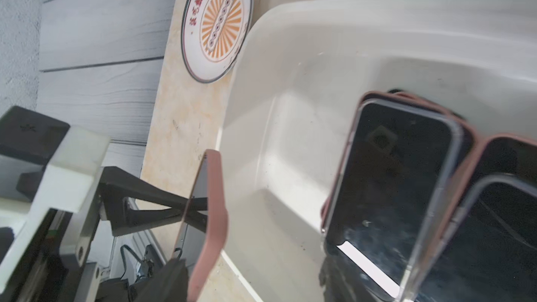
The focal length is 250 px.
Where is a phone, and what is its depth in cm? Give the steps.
Location: (404, 144)
Edges: (360, 252), (421, 102)
Apparent size = √((421 - 360)² + (252 - 102)²) = 162 px
Physical size ≈ 13.0 cm
Distance = focal length × physical size / apparent size = 250 × 13.0 / 162 = 20.1 cm
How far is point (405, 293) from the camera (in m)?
0.200
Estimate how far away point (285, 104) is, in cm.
33.0
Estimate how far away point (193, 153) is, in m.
0.498
